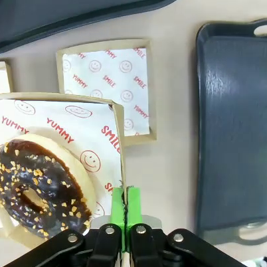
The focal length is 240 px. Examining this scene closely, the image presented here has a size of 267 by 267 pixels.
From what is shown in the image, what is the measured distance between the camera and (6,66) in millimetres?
332

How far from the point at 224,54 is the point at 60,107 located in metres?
0.288

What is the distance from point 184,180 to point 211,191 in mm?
56

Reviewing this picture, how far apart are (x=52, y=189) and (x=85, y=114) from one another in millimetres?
55

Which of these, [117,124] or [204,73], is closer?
[117,124]

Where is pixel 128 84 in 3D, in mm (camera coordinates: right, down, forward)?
(-7, -72, 349)

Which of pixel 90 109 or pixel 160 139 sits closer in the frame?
pixel 90 109

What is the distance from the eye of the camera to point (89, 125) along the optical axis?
5.34 inches

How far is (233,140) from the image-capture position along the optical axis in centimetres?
37.4

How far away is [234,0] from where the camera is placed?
31.0cm

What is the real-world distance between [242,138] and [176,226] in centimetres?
20.4

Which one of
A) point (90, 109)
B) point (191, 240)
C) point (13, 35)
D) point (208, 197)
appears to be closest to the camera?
point (191, 240)

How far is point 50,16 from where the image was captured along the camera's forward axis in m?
0.310

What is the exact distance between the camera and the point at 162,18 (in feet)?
1.053

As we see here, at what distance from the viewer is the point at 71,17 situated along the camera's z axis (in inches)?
12.24

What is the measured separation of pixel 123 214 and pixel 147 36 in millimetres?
276

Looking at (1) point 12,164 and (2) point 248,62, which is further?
(2) point 248,62

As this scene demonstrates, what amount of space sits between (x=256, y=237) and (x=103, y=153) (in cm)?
43.8

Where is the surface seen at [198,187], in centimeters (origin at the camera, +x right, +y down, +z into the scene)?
(11.0, 9.1, 39.1)

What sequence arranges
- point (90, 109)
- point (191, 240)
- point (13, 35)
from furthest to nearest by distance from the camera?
1. point (13, 35)
2. point (90, 109)
3. point (191, 240)

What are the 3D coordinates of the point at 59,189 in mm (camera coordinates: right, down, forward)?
(-47, 36, 145)

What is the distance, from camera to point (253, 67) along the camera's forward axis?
0.339 metres

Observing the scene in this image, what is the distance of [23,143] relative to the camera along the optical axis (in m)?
0.141
